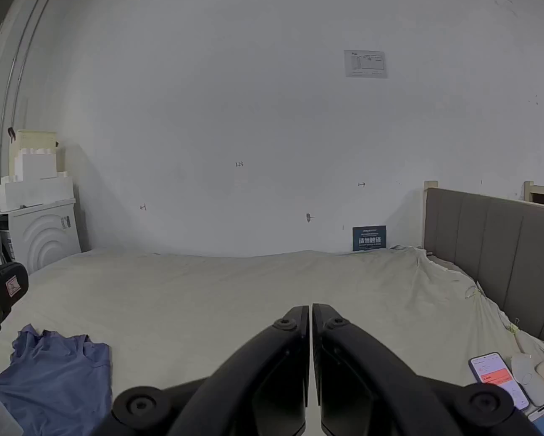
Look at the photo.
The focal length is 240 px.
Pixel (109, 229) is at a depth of 56.4 in.
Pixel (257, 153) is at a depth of 46.1 in.
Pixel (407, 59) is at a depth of 36.7 in.
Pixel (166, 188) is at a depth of 50.9 in.
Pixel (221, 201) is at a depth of 49.1 in.
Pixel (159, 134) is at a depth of 49.0 in.
